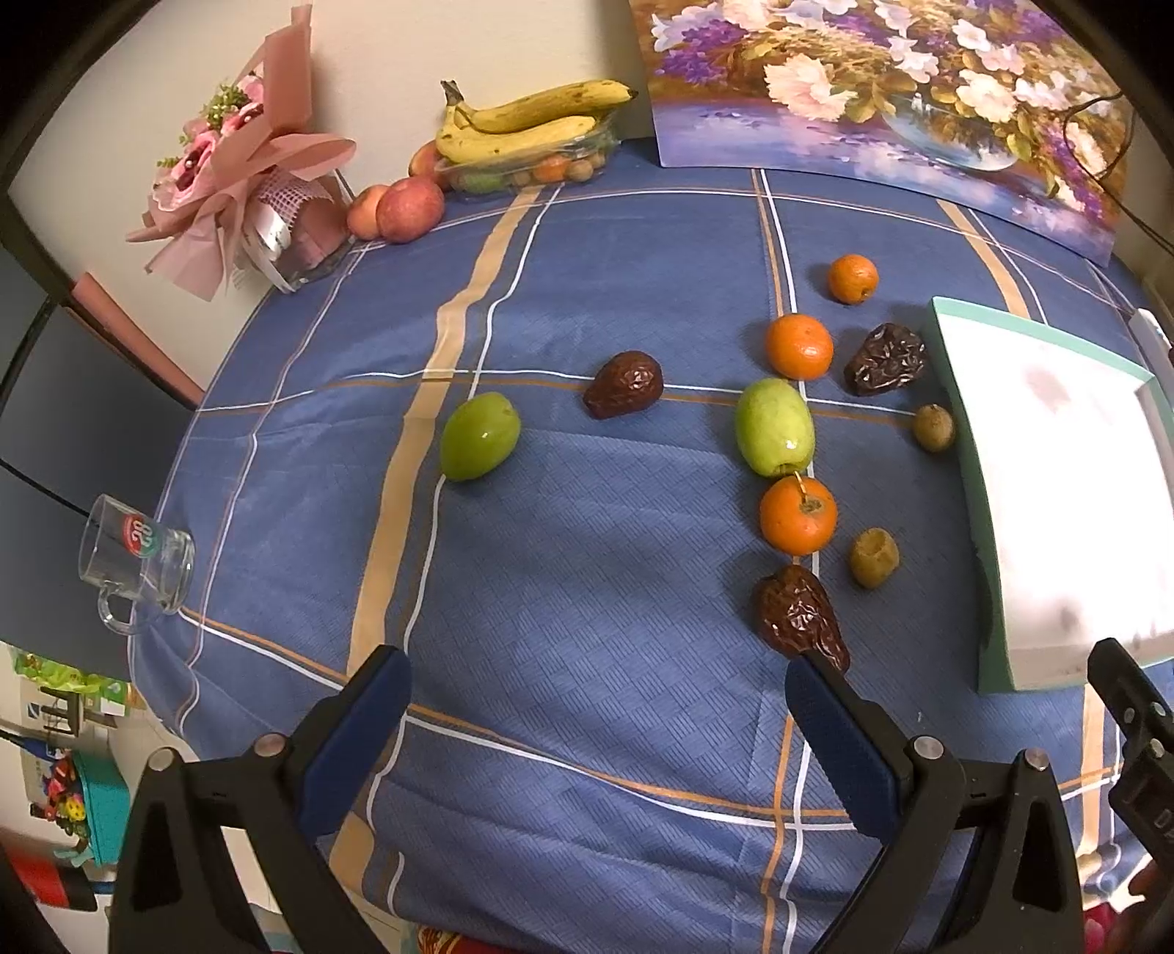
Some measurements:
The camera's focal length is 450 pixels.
the green fruit at column 483, row 428 aperture needed (inches):
1.9
